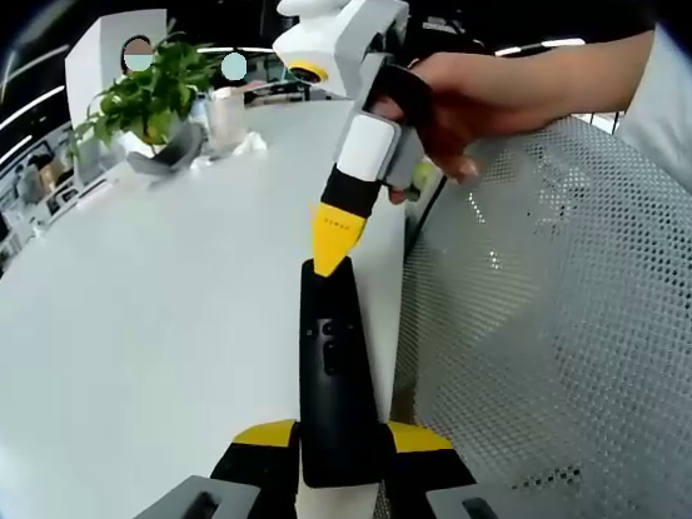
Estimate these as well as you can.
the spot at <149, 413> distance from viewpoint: 10.9 centimeters.
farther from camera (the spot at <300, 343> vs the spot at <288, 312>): The spot at <288, 312>.
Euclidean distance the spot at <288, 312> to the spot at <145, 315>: 12.6 centimeters.
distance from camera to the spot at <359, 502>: 8.1 centimeters.
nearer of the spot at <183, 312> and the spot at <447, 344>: The spot at <447, 344>.
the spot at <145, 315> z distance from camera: 16.7 centimeters.
